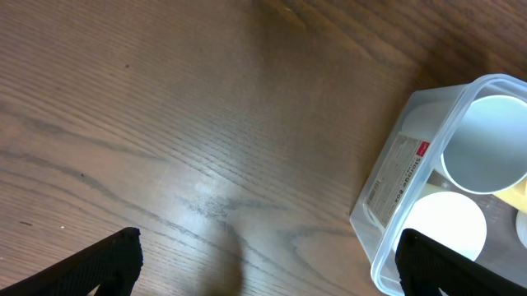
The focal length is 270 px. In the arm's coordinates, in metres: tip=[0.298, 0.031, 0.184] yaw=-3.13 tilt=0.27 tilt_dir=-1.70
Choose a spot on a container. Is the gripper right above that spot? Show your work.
Container: pixel (408, 159)
Going straight down, the gripper lands at: (257, 146)
Error right in the picture ≈ 0.126 m
Error up in the picture ≈ 0.001 m
Picture right, in the arm's axes = (cos(yaw), sin(yaw)) = (cos(-3.13), sin(-3.13)) = (-1.000, -0.012)
Picture up, in the arm's axes = (-sin(yaw), cos(yaw)) = (0.012, -1.000)
Move = error right × picture right + error up × picture up = 0.126 × (-1.000, -0.012) + 0.001 × (0.012, -1.000) = (-0.126, -0.003) m
Target = tip + move = (0.298, 0.031) + (-0.126, -0.003) = (0.172, 0.028) m
Length of the move = √((-0.126)² + (-0.003)²) = 0.126 m
Lined up (within 0.02 m)? 0.126 ≥ 0.02, so no
